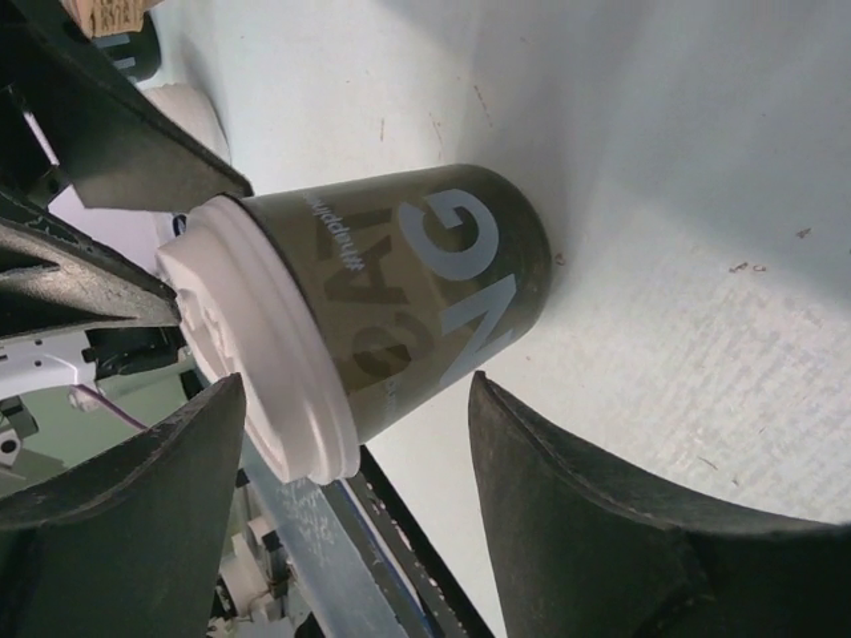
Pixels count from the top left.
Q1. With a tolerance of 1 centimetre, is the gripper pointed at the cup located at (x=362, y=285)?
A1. No

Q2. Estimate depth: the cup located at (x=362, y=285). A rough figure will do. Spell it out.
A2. Fourteen centimetres

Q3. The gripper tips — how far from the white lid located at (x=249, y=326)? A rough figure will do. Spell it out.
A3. Three centimetres

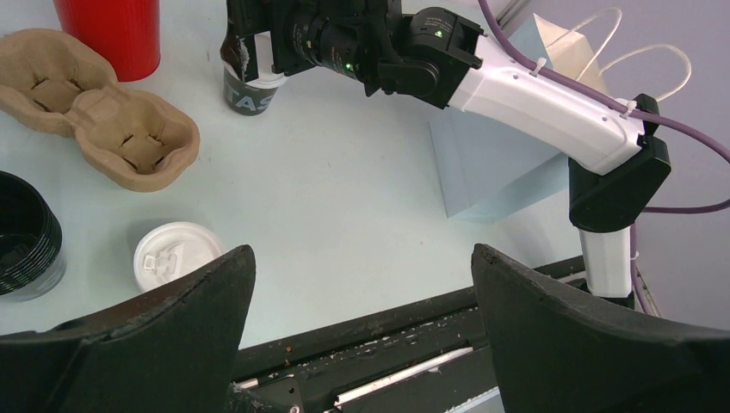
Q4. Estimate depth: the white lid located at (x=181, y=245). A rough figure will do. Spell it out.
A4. Forty-two centimetres

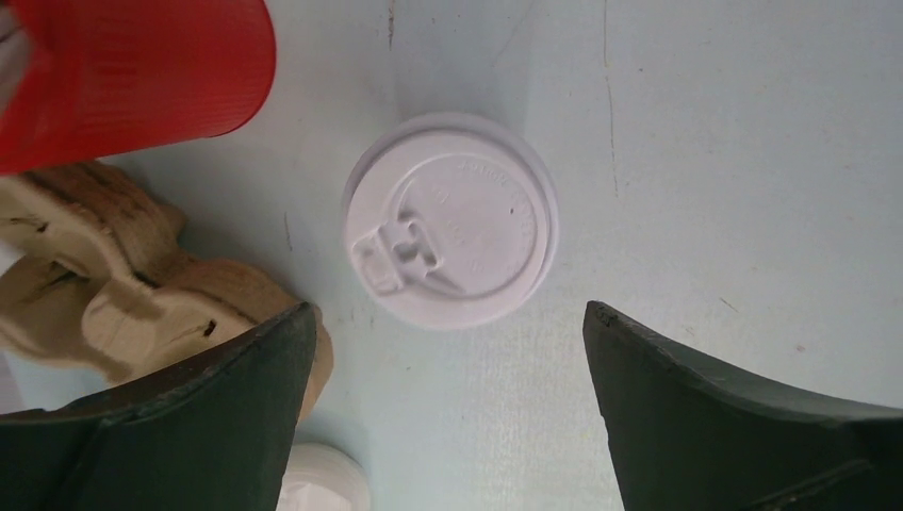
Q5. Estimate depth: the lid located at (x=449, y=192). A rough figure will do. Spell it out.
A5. Seventeen centimetres

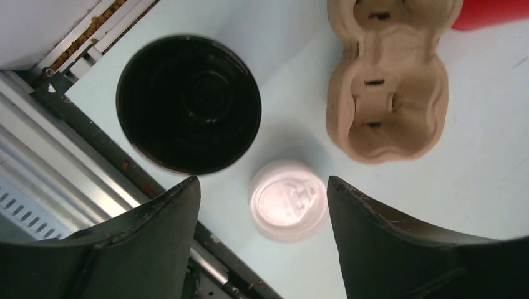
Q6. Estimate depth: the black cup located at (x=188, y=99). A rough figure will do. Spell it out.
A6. Twenty-six centimetres

